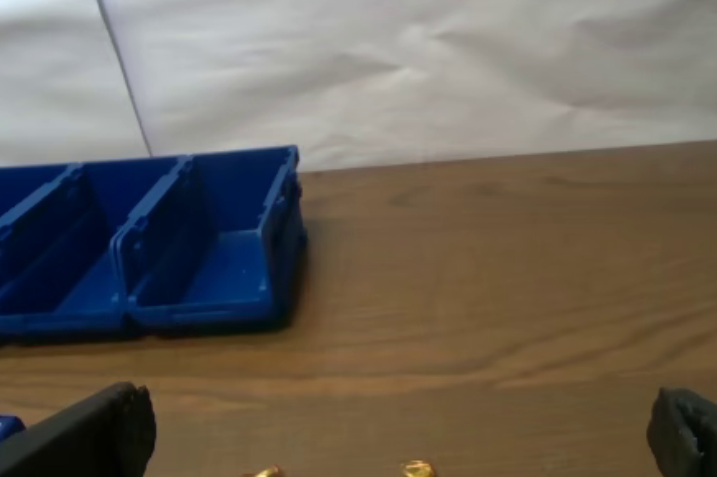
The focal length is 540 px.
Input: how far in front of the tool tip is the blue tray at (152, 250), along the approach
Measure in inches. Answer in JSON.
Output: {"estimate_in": 9.9}
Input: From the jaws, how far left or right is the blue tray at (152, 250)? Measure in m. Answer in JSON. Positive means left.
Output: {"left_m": 0.186}
